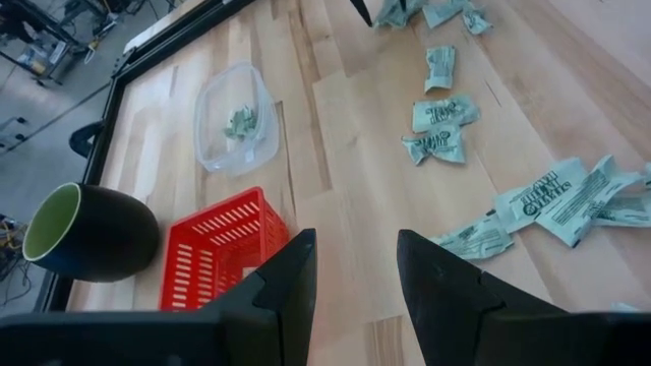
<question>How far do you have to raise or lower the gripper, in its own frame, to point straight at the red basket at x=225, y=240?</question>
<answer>down by 112 mm</answer>
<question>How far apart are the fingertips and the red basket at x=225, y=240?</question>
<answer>257 mm</answer>
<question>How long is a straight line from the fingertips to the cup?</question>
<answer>328 mm</answer>
